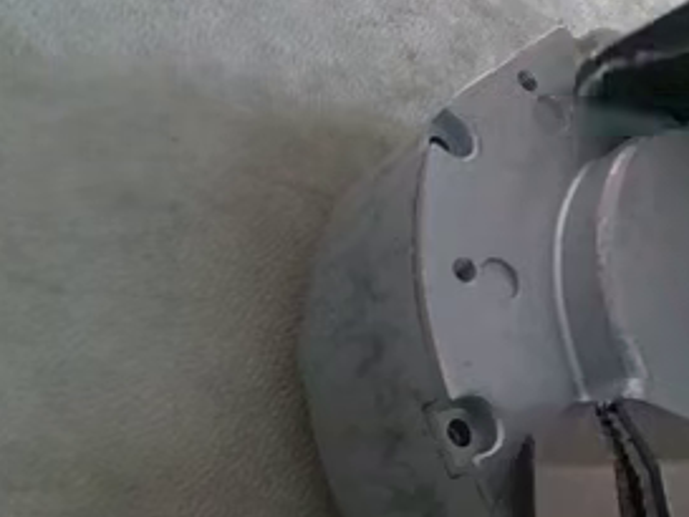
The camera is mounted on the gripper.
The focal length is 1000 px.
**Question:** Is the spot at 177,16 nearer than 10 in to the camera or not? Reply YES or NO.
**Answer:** YES

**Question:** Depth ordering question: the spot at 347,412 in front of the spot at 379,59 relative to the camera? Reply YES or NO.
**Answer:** YES

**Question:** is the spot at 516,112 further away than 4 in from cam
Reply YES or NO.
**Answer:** YES

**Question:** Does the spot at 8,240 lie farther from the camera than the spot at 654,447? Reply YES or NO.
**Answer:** YES

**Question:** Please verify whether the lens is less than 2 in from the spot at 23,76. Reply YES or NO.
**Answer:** NO

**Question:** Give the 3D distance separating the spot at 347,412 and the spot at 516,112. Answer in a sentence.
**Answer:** It's about 1.8 in.

